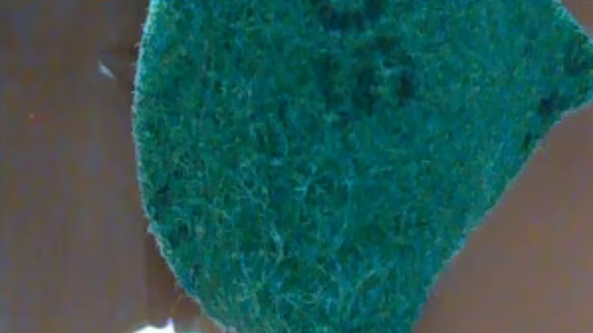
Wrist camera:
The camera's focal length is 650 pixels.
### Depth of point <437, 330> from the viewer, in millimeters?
I'd estimate 146 mm.

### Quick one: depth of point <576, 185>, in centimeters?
Looks like 14.0 cm.

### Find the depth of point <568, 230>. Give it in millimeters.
It's roughly 141 mm from the lens.

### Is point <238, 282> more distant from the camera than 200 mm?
no

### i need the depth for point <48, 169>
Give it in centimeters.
Maybe 13.6 cm.

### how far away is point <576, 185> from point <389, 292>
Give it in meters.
Best guess: 0.087 m.

